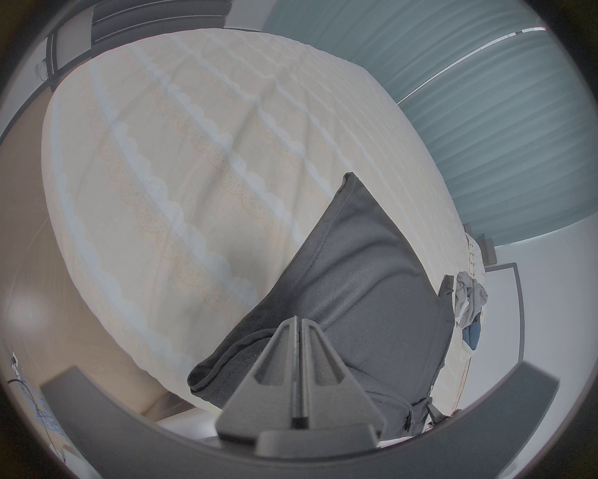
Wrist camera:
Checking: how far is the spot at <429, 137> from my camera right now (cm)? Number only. 99.4
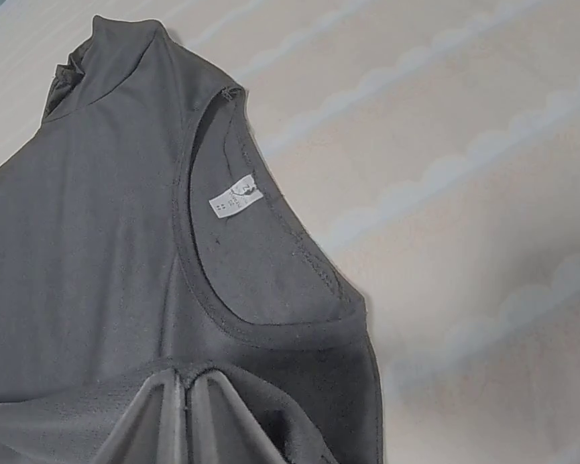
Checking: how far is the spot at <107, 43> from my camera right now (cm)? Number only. 33.5
